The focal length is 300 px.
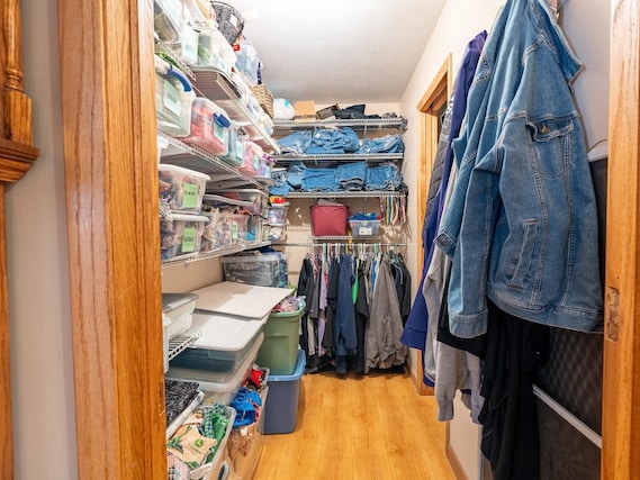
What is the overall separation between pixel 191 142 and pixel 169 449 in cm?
92

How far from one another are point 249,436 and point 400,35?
2.40m

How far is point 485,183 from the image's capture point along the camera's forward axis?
76 centimetres

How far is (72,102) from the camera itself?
19.1 inches

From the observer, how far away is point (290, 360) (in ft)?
6.14

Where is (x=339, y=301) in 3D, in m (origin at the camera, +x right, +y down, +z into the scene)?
(0.17, 0.52, 2.53)

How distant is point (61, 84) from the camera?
0.49 m

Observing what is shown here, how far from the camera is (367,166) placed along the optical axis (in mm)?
2743

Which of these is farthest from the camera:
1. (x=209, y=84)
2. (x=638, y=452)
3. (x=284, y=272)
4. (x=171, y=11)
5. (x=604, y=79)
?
(x=284, y=272)

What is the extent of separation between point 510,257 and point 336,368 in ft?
7.12

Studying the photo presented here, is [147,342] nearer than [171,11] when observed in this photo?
Yes

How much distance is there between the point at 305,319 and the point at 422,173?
153 cm

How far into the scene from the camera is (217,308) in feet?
4.58

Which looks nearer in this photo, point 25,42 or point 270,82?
point 25,42

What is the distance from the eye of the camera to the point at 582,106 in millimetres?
716

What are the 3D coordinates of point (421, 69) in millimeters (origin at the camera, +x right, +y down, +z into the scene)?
(750, -1257, 2196)

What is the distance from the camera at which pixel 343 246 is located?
2.81m

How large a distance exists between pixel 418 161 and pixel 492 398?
5.95ft

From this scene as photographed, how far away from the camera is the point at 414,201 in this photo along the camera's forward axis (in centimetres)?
247

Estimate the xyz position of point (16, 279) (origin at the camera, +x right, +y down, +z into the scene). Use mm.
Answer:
(-472, 61, 497)

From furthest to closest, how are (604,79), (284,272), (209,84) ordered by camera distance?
(284,272)
(209,84)
(604,79)

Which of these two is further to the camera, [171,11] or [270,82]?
[270,82]

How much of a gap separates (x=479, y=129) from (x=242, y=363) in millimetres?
1276
